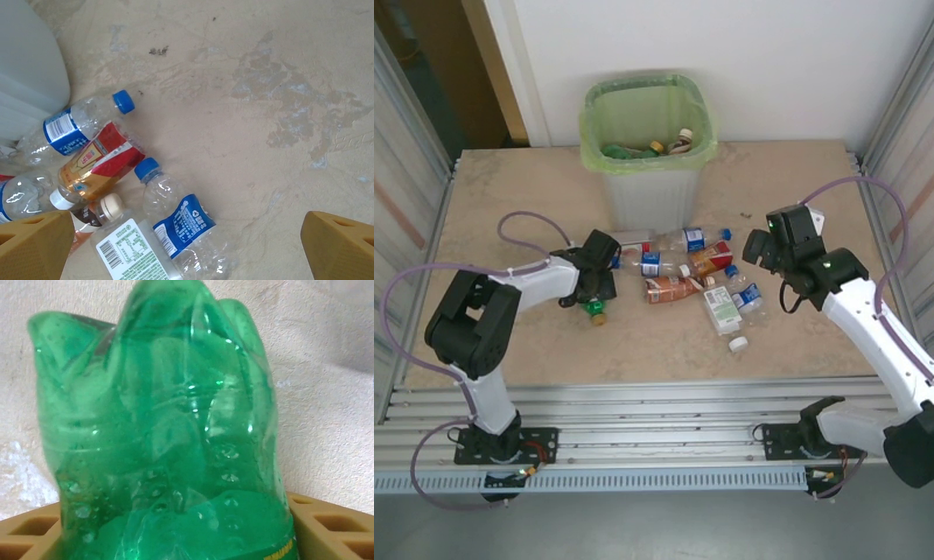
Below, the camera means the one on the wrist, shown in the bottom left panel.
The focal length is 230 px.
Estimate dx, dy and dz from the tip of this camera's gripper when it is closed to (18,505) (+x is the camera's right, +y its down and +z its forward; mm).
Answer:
(-72, 3, 3)

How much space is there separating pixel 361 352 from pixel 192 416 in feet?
0.251

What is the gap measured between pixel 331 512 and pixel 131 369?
0.076m

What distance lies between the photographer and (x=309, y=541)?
0.208 ft

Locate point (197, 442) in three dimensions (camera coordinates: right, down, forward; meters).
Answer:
(0.004, 0.007, 0.064)

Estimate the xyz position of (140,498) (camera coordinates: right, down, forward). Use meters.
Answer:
(-0.012, 0.021, 0.061)

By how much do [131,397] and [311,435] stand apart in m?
0.073

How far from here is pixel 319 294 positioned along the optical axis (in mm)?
89

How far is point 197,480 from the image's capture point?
0.062 meters

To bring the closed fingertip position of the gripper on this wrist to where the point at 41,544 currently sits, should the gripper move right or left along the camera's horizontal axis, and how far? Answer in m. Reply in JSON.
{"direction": "left", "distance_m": 0.038}

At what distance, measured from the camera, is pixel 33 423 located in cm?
9.5

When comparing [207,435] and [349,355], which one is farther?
[349,355]

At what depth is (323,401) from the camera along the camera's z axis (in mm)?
91

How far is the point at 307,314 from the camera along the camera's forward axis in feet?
0.293

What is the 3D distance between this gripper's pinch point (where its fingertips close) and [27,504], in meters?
0.068

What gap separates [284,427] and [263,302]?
0.050 metres

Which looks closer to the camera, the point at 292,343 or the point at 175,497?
the point at 175,497

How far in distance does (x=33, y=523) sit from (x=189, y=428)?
5.9cm

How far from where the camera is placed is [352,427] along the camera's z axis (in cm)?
9.1

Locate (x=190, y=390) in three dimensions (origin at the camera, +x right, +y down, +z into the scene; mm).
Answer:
(2, -8, 68)

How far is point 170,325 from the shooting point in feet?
0.249

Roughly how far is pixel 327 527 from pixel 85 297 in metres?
0.120

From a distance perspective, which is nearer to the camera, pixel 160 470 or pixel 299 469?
pixel 160 470

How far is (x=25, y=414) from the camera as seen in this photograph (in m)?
0.095
